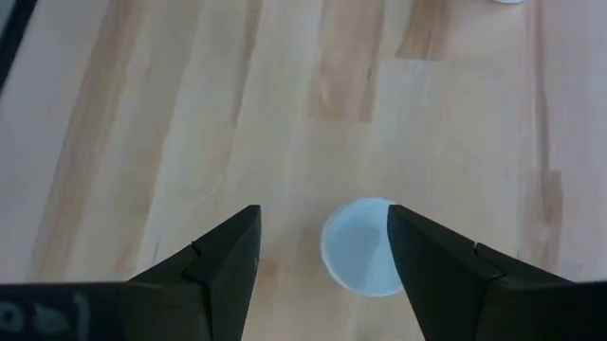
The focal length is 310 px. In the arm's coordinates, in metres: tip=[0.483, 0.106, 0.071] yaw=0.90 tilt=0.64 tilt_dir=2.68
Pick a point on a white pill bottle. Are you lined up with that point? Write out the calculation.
White pill bottle: pixel (359, 248)
Going straight down, the gripper lands at: (332, 221)
Gap right in the image: about 0.010 m
Gap up in the image: about -0.009 m
Image right, in the arm's axes = (cos(yaw), sin(yaw)) = (cos(0.90), sin(0.90)) = (0.622, 0.783)
Image up, in the arm's axes = (-sin(yaw), cos(yaw)) = (-0.783, 0.622)
Move = gap right * image right + gap up * image up = 0.010 * (0.622, 0.783) + (-0.009) * (-0.783, 0.622) = (0.013, 0.002) m
Target = tip + move = (0.483, 0.106) + (0.013, 0.002) = (0.496, 0.108) m
Length of the move = sqrt(0.013^2 + 0.002^2) = 0.013 m
Lined up (within 0.02 m)? 0.013 < 0.02, so yes
